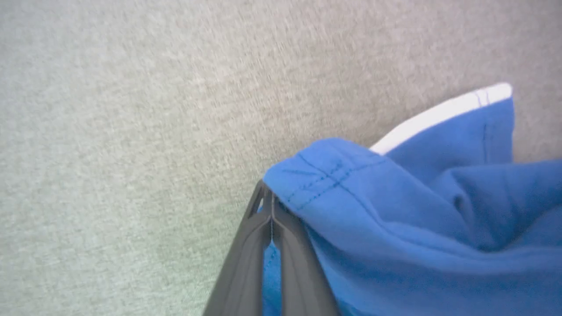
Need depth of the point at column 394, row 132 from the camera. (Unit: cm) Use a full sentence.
The point at column 394, row 132 appears at a camera distance of 10.2 cm.
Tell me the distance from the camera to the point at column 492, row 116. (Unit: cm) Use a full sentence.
From the lens, the point at column 492, row 116 is about 10.4 cm away.
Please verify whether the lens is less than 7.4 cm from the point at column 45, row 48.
no
